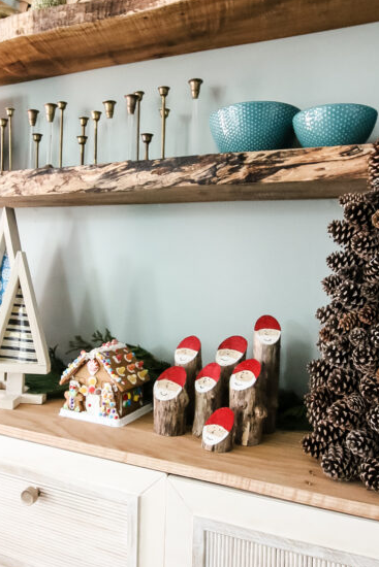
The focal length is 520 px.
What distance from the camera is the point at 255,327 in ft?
3.46

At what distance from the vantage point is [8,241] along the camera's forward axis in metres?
1.23

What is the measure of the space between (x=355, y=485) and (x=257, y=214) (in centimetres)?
61

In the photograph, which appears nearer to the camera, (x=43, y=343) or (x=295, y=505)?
(x=295, y=505)

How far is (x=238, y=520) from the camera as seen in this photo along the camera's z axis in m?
0.79

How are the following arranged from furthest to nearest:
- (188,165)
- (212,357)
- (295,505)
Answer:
1. (212,357)
2. (188,165)
3. (295,505)

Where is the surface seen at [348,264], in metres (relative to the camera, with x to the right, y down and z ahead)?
(0.25, -0.03, 0.86)

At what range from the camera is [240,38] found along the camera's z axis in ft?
3.91

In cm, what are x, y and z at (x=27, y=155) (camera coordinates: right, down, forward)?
(-47, -37, 144)

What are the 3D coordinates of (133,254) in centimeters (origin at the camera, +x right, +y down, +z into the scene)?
(-15, -8, 132)

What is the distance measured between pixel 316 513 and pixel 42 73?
1261 millimetres

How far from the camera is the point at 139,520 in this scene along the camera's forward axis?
847 millimetres

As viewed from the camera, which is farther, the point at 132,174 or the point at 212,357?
the point at 212,357

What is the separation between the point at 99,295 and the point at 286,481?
74 centimetres

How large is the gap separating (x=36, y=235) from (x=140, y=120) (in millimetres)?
439

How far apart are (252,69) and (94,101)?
1.42 feet

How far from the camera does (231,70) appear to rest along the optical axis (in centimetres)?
123

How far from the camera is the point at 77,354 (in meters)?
1.36

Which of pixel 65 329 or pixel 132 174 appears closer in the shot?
pixel 132 174

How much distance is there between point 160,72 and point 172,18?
0.71ft

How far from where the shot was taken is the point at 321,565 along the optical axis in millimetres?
750

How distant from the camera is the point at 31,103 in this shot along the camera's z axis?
146 cm

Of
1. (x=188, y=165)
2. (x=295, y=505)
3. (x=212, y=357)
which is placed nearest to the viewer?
(x=295, y=505)
